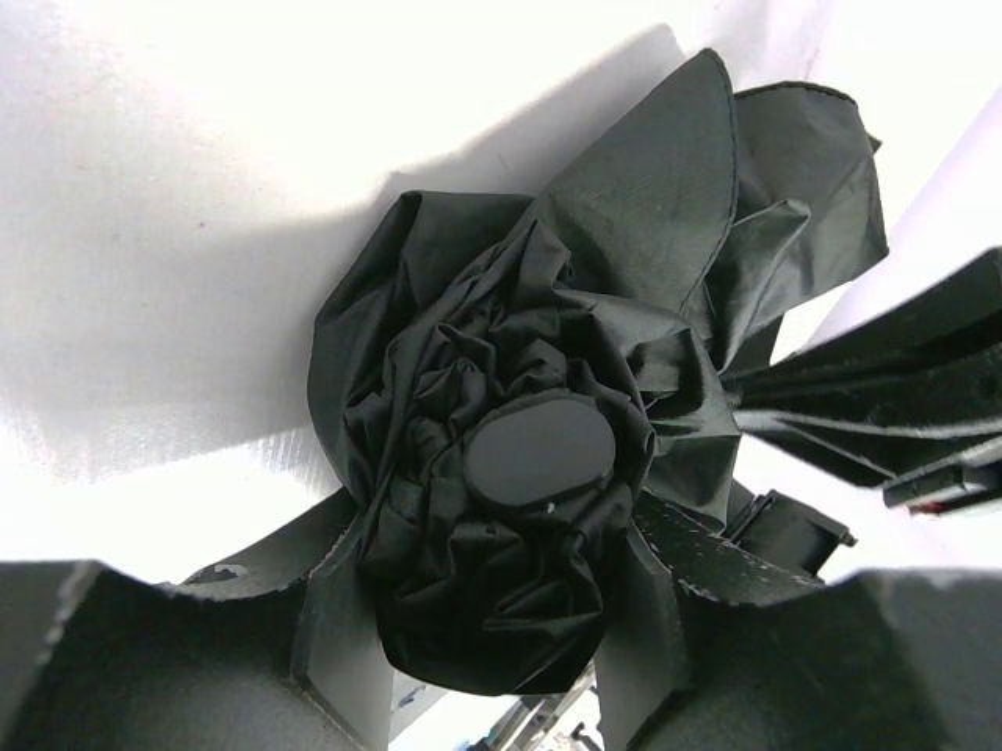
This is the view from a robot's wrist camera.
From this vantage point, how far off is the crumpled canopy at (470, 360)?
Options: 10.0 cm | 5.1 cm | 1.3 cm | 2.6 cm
10.0 cm
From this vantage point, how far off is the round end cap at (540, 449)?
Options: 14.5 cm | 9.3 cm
9.3 cm
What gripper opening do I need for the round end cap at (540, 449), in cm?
1.5 cm
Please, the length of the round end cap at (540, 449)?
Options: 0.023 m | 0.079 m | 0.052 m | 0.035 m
0.023 m
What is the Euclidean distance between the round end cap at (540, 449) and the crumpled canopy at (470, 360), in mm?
19 mm
